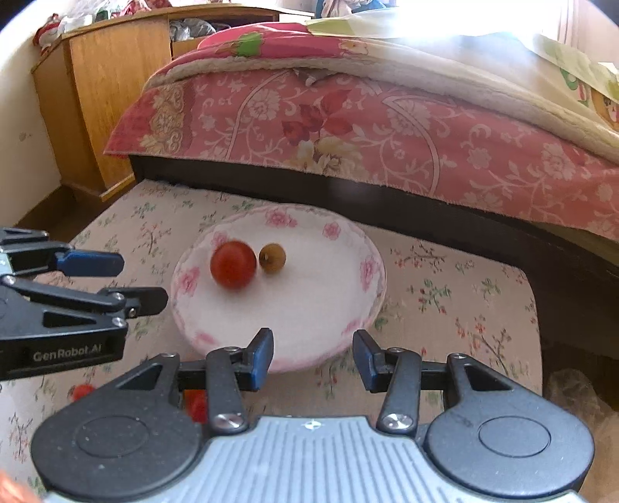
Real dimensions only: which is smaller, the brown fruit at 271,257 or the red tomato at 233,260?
brown fruit
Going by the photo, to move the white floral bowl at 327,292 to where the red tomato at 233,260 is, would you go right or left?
left
